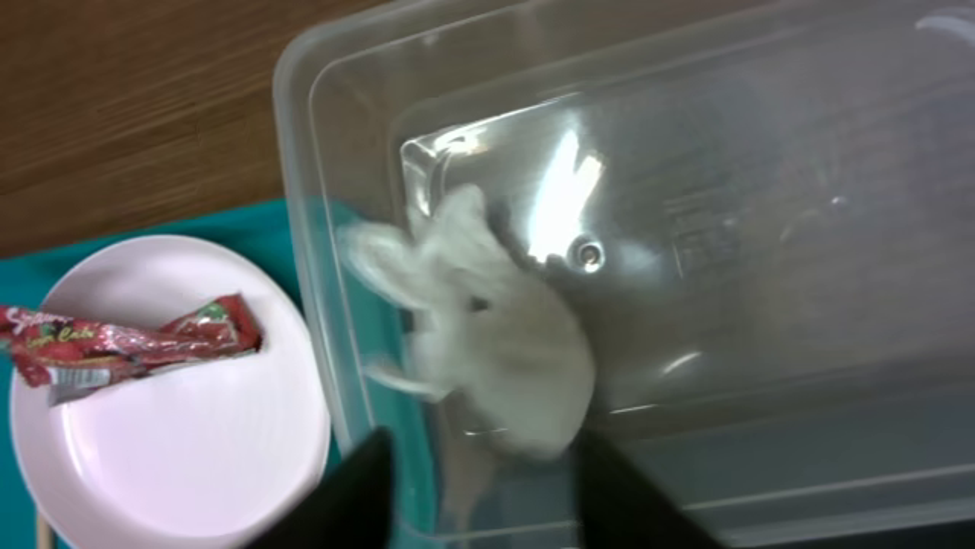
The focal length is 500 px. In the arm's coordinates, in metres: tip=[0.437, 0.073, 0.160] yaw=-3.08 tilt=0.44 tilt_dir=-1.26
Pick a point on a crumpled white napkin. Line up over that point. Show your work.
Crumpled white napkin: pixel (495, 343)
Where the gripper would land: (518, 347)
Error right in the image ≈ -0.011 m
Error up in the image ≈ 0.002 m
Image right, in the arm's axes = (cos(yaw), sin(yaw)) = (cos(-3.08), sin(-3.08)) = (-0.998, -0.062)
Image up, in the arm's axes = (-sin(yaw), cos(yaw)) = (0.062, -0.998)
Move = error right × image right + error up × image up = -0.011 × (-0.998, -0.062) + 0.002 × (0.062, -0.998) = (0.011, -0.001) m
Goal = tip + move = (0.437, 0.073) + (0.011, -0.001) = (0.448, 0.072) m
Length of the move = √(0.011² + (-0.001)²) = 0.011 m
Lined up before the move (within 0.02 m)? 0.011 < 0.02, so yes
